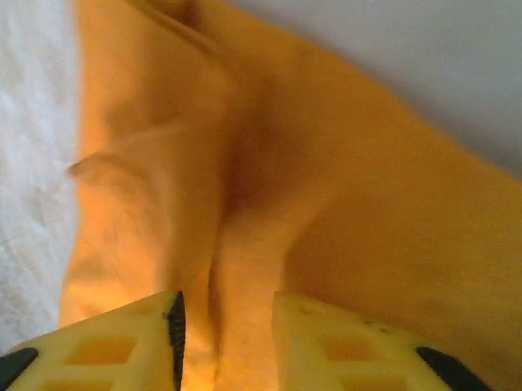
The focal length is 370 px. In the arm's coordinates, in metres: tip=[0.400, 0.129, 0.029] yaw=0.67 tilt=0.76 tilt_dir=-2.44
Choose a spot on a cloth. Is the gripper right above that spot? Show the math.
Cloth: pixel (250, 168)
Going straight down, the gripper lands at: (256, 286)
Offset right in the picture ≈ -0.005 m
Offset up in the picture ≈ 0.033 m
Picture right, in the arm's axes = (cos(yaw), sin(yaw)) = (cos(0.67), sin(0.67)) = (0.784, 0.621)
Picture up, in the arm's axes = (-sin(yaw), cos(yaw)) = (-0.621, 0.784)
Move = offset right * picture right + offset up * picture up = -0.005 * (0.784, 0.621) + 0.033 * (-0.621, 0.784) = (-0.024, 0.023) m
Goal = tip + move = (0.400, 0.129) + (-0.024, 0.023) = (0.376, 0.152) m
Distance to move = sqrt((-0.024)^2 + 0.023^2) = 0.033 m
Lined up (within 0.02 m)? 0.033 >= 0.02, so no
